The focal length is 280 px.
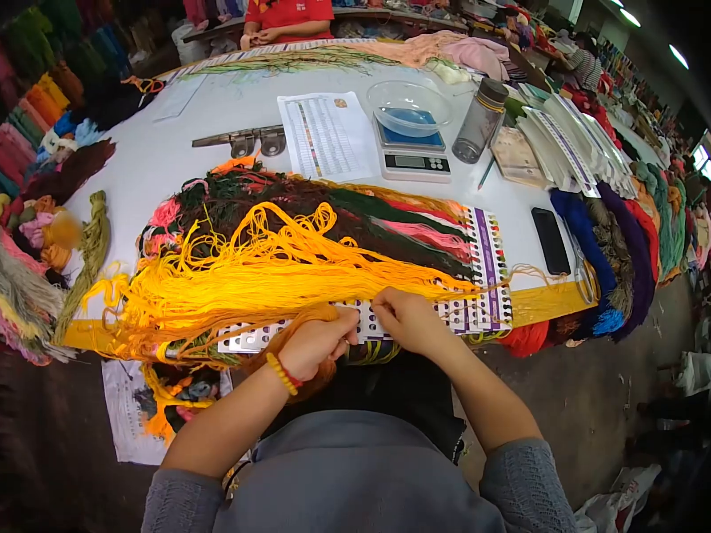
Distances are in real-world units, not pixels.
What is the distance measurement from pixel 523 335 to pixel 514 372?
460 mm

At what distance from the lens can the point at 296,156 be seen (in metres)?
0.535

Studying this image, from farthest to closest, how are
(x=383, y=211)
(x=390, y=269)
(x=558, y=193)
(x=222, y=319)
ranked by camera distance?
(x=558, y=193) → (x=383, y=211) → (x=390, y=269) → (x=222, y=319)

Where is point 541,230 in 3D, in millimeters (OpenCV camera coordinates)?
(434, -86, 526)

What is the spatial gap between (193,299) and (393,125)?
1.729 ft

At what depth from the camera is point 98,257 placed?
390 millimetres

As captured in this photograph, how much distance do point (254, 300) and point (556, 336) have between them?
91.5 centimetres

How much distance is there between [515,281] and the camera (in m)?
0.468

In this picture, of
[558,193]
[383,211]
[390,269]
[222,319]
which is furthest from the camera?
[558,193]

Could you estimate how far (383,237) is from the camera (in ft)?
1.418

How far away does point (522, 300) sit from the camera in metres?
0.457

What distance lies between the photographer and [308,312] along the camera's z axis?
33.1cm

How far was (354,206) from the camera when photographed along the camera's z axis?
45.1cm

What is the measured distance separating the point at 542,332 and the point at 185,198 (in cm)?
99.2

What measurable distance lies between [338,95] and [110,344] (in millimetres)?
786

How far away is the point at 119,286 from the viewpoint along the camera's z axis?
1.291ft

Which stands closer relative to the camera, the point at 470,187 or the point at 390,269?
the point at 390,269

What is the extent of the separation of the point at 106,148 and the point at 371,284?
953 mm

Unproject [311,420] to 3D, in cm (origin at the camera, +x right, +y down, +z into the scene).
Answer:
(-6.6, 25.1, 39.3)

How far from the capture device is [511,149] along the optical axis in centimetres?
59.3

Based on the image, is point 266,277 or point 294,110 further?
point 294,110

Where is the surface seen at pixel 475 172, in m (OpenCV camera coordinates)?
(0.284, -0.218, 0.574)
